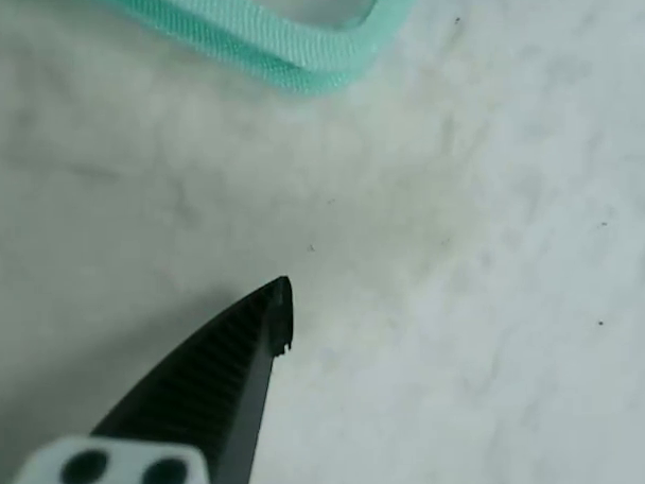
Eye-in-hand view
Input: The spot at (517, 118) vs the spot at (180, 356), which is nearer the lens?
Output: the spot at (180, 356)
Input: Please report the distance between the lens and the spot at (12, 206). I need it in cm.
Output: about 11.6cm
Input: Find the distance between the spot at (180, 356) and the spot at (12, 206). I need it in cm.
Output: about 5.5cm
Input: Find which of the spot at (228, 363) and the spot at (317, 400) lies farther from the camera.
Output: the spot at (317, 400)
Input: what depth is the spot at (482, 133) at
I need it in cm.
Output: about 14.3cm
Input: How far off is the spot at (586, 54) from whoever took this picture? I need it in cm.
Output: about 15.1cm
